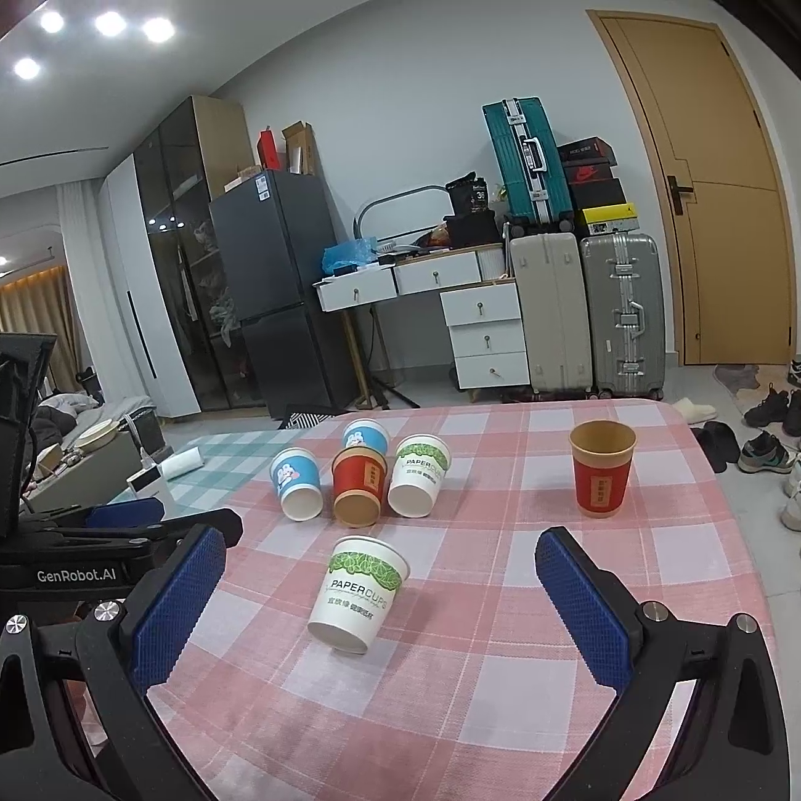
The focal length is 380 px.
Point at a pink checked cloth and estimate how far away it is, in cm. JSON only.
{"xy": [474, 696], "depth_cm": 21.8}
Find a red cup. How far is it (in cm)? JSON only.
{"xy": [357, 468], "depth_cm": 45.9}
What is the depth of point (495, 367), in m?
1.737
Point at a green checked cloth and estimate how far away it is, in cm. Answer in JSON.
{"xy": [234, 457], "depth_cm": 99.8}
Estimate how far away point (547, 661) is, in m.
0.226
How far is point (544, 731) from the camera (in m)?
0.174
